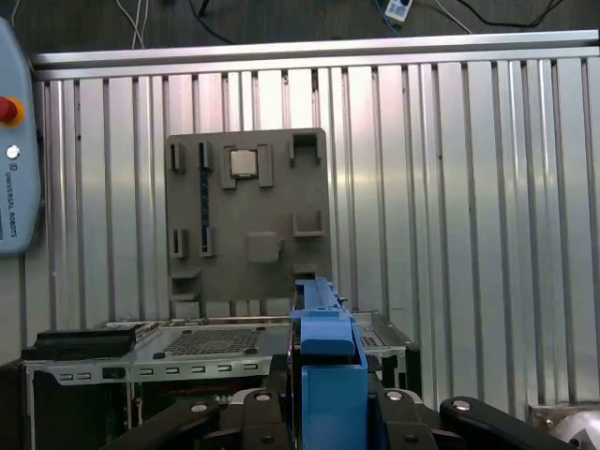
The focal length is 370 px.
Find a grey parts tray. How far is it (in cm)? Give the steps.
Position in the image: (248, 202)
Opposite edges: (244, 132), (251, 299)
Span in the image = sqrt((251 - 244)**2 + (299 - 132)**2) = 167 px
Actual span ~ 21.6 cm
Depth = focal length * actual span / span in the image = 370 * 21.6 / 167 = 47.9 cm
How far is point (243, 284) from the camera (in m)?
0.48
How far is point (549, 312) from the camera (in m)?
0.48
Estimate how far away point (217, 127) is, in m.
0.49
